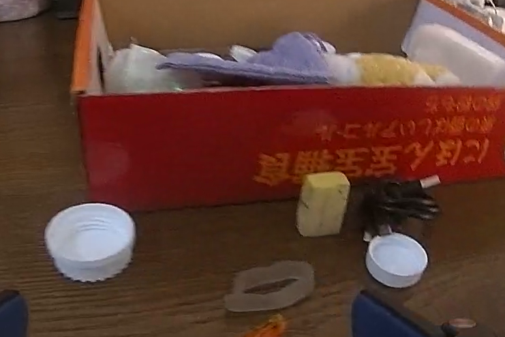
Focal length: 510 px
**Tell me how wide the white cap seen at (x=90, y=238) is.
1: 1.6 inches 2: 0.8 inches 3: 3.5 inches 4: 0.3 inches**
1: 1.6 inches

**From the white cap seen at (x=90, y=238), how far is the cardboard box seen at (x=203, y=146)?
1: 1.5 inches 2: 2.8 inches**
2: 2.8 inches

